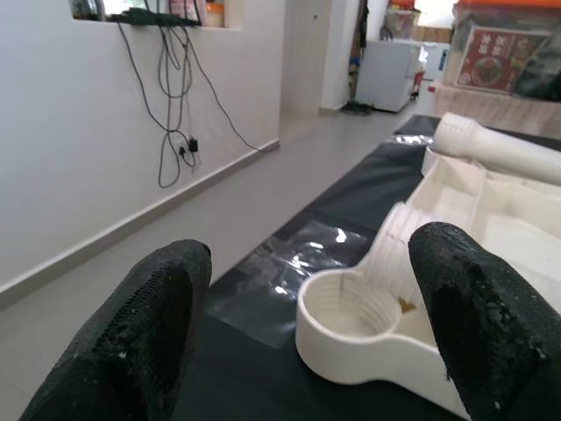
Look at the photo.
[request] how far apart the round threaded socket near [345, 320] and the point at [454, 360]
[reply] I get 142 mm.
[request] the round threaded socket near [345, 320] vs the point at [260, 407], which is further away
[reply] Farther: the round threaded socket near [345, 320]
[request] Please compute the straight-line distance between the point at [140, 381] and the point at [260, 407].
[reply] Around 131 mm.
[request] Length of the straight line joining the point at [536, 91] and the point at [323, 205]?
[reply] Somewhere around 1116 mm.
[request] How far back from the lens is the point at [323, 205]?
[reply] Around 363 mm.
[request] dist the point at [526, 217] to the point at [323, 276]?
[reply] I get 214 mm.
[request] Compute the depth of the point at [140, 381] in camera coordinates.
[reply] That's 62 mm.
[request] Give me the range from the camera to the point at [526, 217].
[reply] It's roughly 310 mm from the lens.
